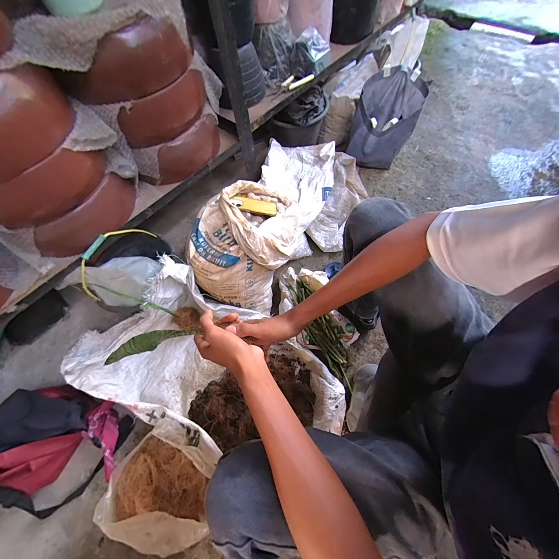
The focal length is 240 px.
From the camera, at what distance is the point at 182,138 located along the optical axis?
68.1cm

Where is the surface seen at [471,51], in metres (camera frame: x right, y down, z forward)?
(1.078, -1.278, 1.365)

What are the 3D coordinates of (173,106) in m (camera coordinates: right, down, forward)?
(-0.271, -0.444, 0.624)

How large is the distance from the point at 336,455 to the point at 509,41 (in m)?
2.240

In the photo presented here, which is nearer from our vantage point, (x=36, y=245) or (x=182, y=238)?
(x=36, y=245)

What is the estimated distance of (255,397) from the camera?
12.47 inches

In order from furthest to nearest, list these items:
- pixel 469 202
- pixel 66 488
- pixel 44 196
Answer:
pixel 469 202 → pixel 66 488 → pixel 44 196

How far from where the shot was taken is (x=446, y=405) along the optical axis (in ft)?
1.309

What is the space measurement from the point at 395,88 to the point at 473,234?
103.5cm

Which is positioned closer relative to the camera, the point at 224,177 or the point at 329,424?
the point at 329,424

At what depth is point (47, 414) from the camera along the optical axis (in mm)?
674

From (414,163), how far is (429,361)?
1.005 m

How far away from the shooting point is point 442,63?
52.78 inches

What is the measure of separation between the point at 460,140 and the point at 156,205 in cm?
135.7

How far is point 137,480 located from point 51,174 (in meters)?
0.728

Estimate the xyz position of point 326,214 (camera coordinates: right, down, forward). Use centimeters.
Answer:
(18.7, -26.1, 97.7)

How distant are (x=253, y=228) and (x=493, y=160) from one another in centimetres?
112.4

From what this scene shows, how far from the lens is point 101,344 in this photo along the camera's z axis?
81.3 centimetres

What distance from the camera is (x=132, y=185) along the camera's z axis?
28.82 inches

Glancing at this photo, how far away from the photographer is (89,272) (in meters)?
0.624

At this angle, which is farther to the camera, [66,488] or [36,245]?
[66,488]

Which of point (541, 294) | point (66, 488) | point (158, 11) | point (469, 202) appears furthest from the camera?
point (469, 202)

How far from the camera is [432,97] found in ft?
4.139
